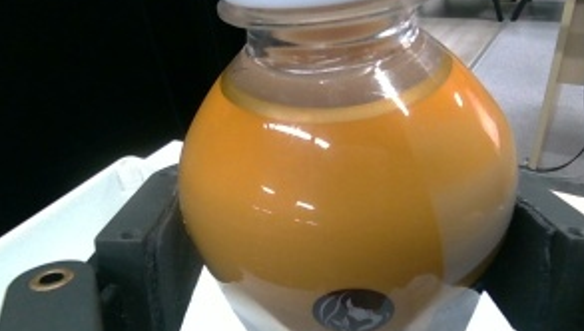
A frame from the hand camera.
Q1. Do you think pixel (x=315, y=76) or pixel (x=134, y=2) is closer to the camera?
A1. Pixel (x=315, y=76).

Q2. Quick one: how much further out is pixel (x=94, y=156) than pixel (x=210, y=144)?
A2. ~119.5 centimeters.

Q3. Depth to pixel (x=413, y=262), please.
A3. ~6.0 centimeters.

Q4. How far from pixel (x=210, y=144) is pixel (x=315, y=76)?
A4. ~2.0 centimeters.

Q5. Say which is more distant from the camera: pixel (x=579, y=94) or pixel (x=266, y=88).
A5. Pixel (x=579, y=94).

